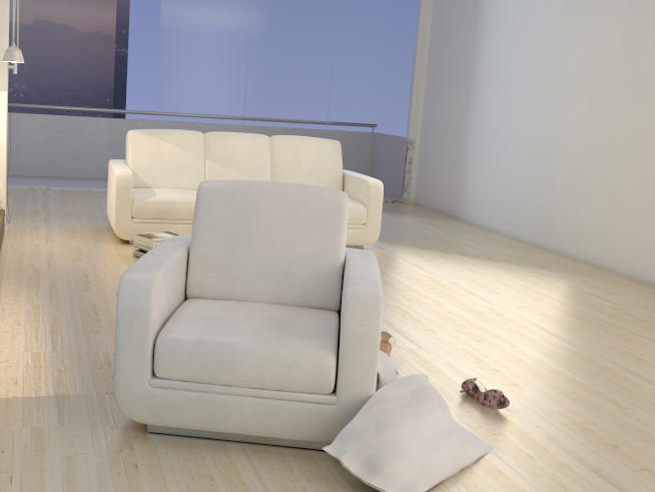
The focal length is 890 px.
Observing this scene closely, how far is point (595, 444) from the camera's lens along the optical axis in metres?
3.43

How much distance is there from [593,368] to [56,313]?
2.73m

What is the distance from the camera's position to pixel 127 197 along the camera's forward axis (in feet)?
21.7

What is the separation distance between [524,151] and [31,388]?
6.01 m

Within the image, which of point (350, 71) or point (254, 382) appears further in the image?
point (350, 71)

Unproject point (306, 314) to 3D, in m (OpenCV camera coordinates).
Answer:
(-0.08, 0.26, 3.44)

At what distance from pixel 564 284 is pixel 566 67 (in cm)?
227

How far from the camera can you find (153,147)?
722cm

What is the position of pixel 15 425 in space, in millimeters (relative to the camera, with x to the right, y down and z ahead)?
(-1107, 637, 3080)

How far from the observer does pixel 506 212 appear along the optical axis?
8.75 metres

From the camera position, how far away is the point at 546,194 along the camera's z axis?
810 centimetres

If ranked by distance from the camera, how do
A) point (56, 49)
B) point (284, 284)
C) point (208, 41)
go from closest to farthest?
1. point (284, 284)
2. point (208, 41)
3. point (56, 49)

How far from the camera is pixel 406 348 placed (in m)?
4.51

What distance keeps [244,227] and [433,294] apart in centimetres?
250

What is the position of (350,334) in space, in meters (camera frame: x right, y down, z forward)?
(0.07, 0.30, 3.02)

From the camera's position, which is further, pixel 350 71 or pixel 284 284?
pixel 350 71

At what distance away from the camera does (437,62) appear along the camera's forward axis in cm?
1025

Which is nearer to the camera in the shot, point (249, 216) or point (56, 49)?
point (249, 216)

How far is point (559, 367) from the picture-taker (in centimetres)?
441

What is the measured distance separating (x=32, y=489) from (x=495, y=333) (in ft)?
9.74

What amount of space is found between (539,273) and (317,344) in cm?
414

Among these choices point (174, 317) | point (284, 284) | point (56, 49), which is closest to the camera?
point (174, 317)

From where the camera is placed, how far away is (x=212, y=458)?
2.96 metres
